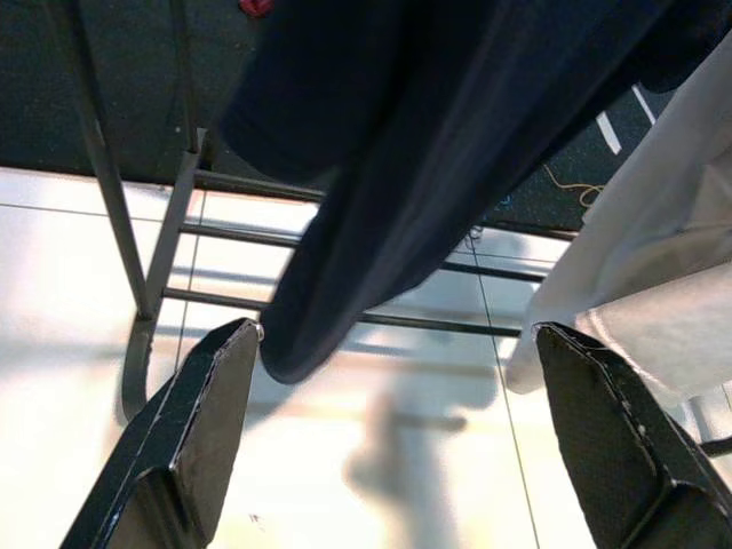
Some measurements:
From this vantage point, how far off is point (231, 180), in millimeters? Depth: 842 mm.
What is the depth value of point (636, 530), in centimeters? Around 7.4 cm.
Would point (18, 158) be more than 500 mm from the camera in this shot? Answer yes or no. yes
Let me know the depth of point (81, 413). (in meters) Maybe 0.655 m.
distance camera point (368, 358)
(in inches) Around 32.0 in.
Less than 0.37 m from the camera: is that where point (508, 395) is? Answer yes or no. no
